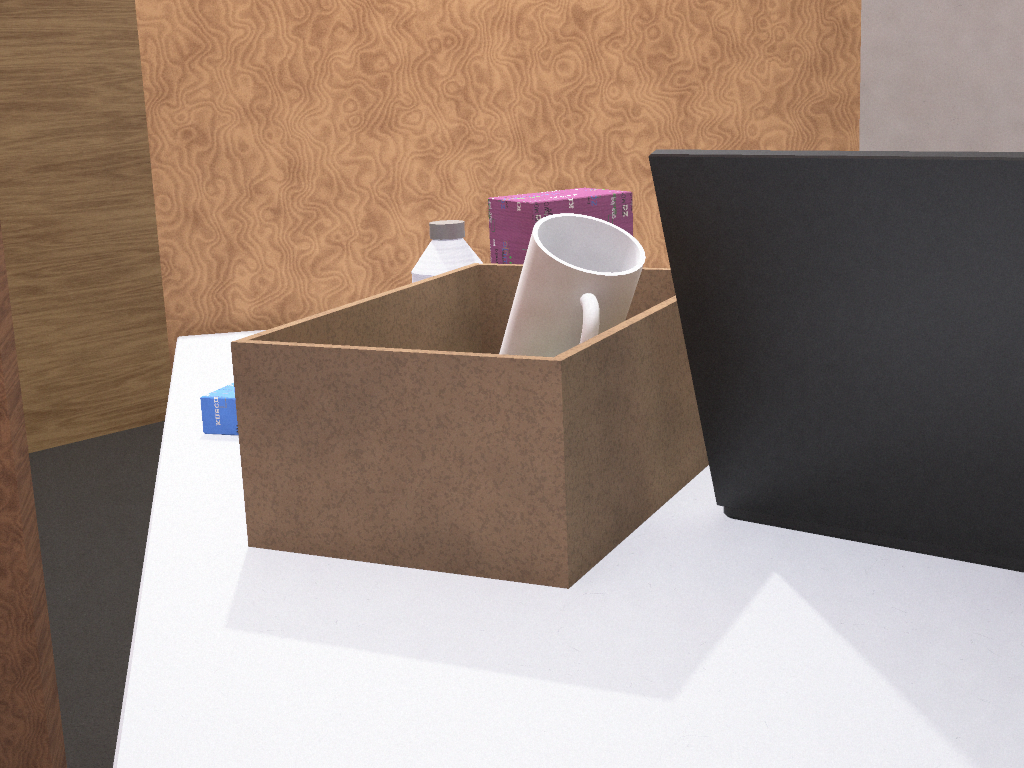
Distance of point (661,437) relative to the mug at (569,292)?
~4.2 in.

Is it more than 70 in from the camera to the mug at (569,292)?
No.

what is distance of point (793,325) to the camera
~28.8 in.

